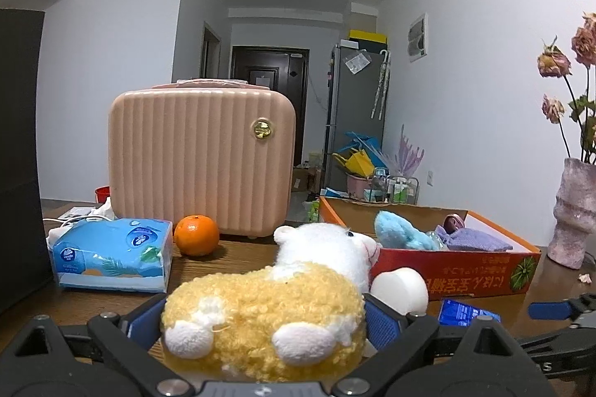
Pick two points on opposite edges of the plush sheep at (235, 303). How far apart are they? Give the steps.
Actual size ≈ 8.0 cm
Endpoints: (165, 305), (363, 301)
Size in pixels = √((363 - 165)² + (305 - 301)²) = 198 px
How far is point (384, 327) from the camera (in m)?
0.108
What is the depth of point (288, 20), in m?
3.888
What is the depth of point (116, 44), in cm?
227.0
